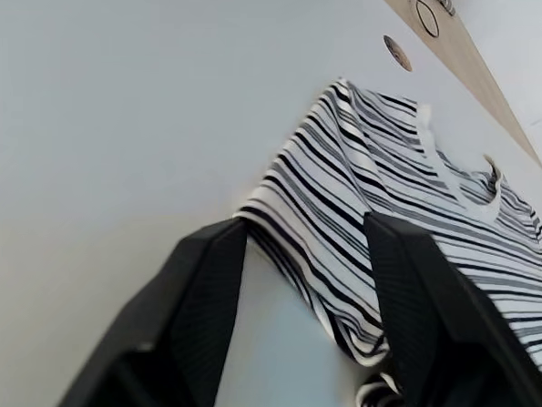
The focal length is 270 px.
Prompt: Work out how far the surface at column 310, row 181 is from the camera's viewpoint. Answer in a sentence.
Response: In this image, the depth of the surface at column 310, row 181 is roughly 136 millimetres.

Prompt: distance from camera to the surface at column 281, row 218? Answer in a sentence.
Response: In this image, the depth of the surface at column 281, row 218 is roughly 121 millimetres.

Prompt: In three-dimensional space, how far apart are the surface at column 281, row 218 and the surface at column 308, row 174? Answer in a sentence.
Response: Measured in 3D, the distance from the surface at column 281, row 218 to the surface at column 308, row 174 is 30 millimetres.

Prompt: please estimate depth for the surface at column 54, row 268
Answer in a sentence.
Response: The z-distance from the camera to the surface at column 54, row 268 is 84 millimetres.

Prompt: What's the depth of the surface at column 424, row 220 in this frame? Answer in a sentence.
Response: Judging by eye, the surface at column 424, row 220 is 187 millimetres from the camera.

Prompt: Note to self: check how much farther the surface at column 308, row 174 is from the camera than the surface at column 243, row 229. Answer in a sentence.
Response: In this image, the surface at column 308, row 174 is behind the surface at column 243, row 229 by roughly 47 millimetres.

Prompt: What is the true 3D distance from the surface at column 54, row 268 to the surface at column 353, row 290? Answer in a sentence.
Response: The straight-line distance between the surface at column 54, row 268 and the surface at column 353, row 290 is 113 millimetres.

